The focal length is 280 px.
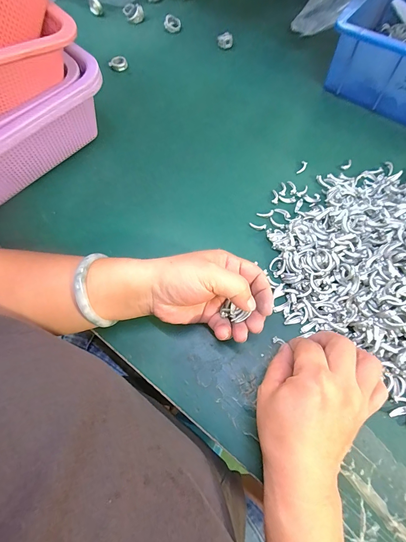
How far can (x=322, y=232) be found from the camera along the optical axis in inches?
12.27

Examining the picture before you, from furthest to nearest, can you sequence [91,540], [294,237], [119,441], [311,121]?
[311,121]
[294,237]
[119,441]
[91,540]

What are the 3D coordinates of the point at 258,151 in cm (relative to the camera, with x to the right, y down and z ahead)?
(7.5, -16.1, 38.4)

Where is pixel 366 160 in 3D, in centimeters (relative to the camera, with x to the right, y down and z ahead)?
(20.9, -14.2, 36.5)

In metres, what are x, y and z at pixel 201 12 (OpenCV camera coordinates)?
(-0.004, -0.472, 0.521)

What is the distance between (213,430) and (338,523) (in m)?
0.107

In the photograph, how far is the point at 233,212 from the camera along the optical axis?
0.349 meters

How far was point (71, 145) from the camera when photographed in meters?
0.362

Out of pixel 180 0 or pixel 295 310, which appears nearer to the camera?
pixel 295 310

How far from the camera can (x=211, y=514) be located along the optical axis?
18.1 cm

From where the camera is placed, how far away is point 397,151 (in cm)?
37.0

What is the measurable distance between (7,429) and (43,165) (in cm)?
31.0

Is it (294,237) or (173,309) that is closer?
(173,309)

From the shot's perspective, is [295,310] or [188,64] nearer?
[295,310]

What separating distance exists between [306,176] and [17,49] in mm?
321

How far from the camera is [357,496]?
0.752 ft

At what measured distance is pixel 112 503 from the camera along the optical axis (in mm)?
146

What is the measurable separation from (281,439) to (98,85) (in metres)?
0.390

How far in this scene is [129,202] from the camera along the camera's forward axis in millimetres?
352

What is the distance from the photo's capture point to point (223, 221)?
34.5cm

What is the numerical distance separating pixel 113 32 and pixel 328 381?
62.6cm

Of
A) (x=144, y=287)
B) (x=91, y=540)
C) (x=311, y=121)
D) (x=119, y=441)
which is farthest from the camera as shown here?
(x=311, y=121)

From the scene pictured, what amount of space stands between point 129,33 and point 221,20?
6.40 inches
